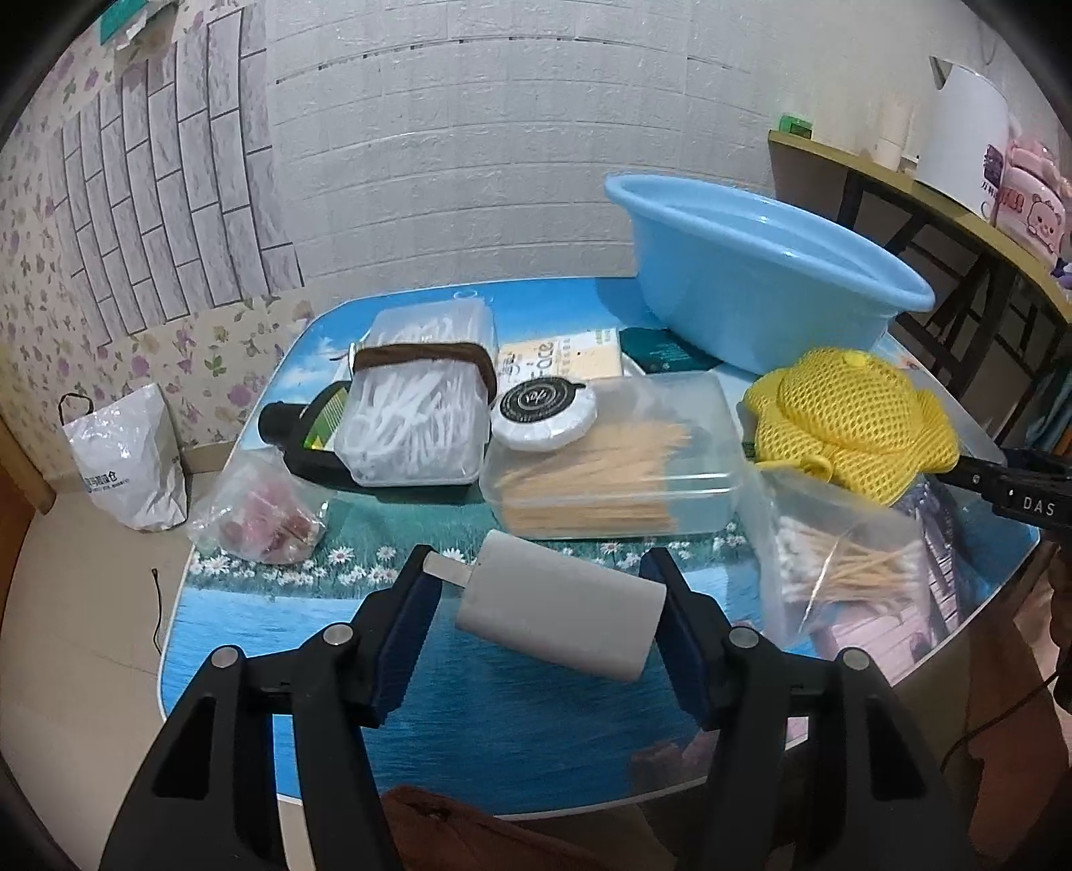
Would a student be correct in claiming the camera is closer to the white charger block located at <541, 603> than to the round soap?

Yes.

A robot reported the white charger block located at <541, 603> as the more distant object compared with the round soap. Was that report accurate?

No.

